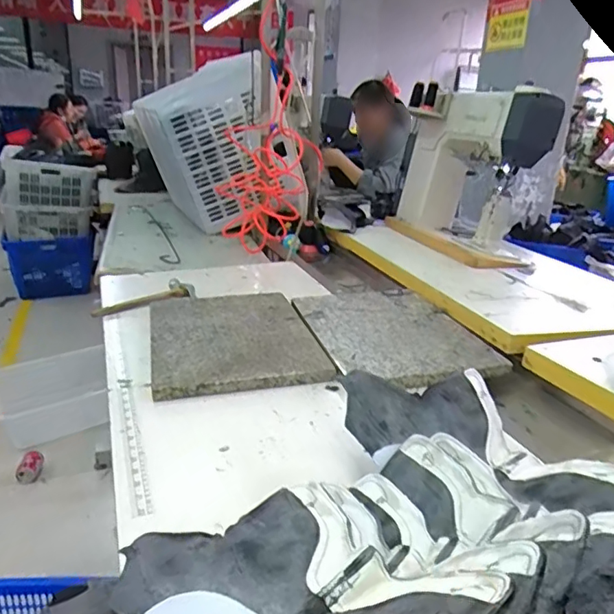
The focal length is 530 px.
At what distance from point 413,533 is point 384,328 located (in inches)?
22.42

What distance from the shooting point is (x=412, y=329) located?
102.2 centimetres

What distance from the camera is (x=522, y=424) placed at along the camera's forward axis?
815 millimetres

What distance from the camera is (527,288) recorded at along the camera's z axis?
3.920ft

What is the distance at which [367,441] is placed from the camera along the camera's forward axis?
584 millimetres

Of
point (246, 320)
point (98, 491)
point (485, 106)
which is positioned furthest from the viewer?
point (98, 491)

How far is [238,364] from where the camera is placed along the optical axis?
0.890m

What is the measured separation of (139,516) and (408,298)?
2.517ft

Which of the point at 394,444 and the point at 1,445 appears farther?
the point at 1,445

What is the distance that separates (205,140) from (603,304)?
50.52 inches

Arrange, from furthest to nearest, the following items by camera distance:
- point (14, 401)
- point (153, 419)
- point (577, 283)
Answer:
point (14, 401)
point (577, 283)
point (153, 419)

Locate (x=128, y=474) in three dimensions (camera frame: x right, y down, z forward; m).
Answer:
(-0.220, 0.206, 0.655)

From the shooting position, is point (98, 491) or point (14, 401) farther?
point (14, 401)

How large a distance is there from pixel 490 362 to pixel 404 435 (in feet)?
1.270

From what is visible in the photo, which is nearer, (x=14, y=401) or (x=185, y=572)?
(x=185, y=572)

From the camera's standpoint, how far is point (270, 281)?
1.368 metres

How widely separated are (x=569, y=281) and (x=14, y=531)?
159.2cm

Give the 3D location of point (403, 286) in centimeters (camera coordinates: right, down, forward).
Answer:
(23.1, -5.0, 127.8)

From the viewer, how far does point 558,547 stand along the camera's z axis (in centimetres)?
38.4

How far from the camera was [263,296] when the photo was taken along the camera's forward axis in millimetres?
1208

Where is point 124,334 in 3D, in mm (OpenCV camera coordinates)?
(-350, 52, 1023)

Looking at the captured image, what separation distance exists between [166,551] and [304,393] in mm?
398

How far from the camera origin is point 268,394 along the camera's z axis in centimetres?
83.7
